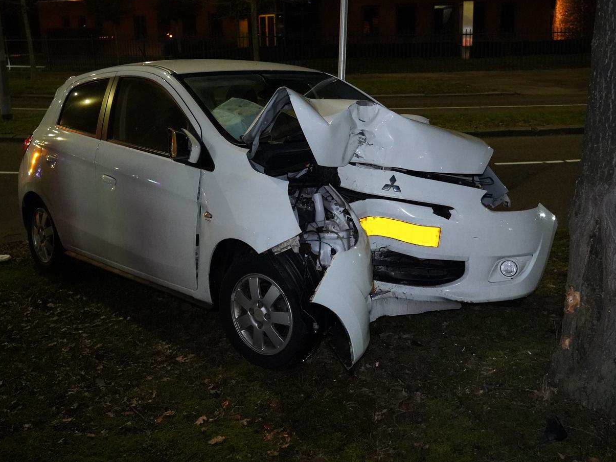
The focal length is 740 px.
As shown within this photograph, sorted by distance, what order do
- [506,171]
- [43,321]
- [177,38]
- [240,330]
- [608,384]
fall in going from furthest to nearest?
[177,38], [506,171], [43,321], [240,330], [608,384]

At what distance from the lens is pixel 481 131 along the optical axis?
13.4m

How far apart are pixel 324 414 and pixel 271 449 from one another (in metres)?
0.41

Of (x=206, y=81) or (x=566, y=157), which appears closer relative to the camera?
(x=206, y=81)

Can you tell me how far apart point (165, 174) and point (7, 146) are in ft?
31.4

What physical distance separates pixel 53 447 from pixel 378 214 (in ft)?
7.27

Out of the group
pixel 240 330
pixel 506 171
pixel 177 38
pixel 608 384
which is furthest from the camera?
pixel 177 38

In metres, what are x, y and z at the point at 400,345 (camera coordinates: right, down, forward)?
(0.59, 0.73, 4.72)

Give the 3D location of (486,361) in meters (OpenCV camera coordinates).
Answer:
(1.07, 0.78, 4.43)

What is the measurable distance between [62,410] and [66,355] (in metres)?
0.74

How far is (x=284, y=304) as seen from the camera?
14.1 feet

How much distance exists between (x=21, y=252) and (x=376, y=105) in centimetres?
400

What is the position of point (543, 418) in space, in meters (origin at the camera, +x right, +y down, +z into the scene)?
(1.21, 0.96, 3.80)

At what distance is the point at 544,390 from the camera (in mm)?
3973

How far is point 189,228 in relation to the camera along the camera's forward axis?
15.2 ft

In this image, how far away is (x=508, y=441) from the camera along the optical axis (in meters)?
3.63

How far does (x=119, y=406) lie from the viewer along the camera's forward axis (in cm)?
413

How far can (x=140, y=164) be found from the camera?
4.99 metres

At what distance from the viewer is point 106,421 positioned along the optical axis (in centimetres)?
398

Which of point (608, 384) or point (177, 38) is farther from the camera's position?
point (177, 38)

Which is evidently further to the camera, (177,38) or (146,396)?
(177,38)

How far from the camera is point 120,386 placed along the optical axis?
14.3 feet

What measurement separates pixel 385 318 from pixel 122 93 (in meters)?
2.52
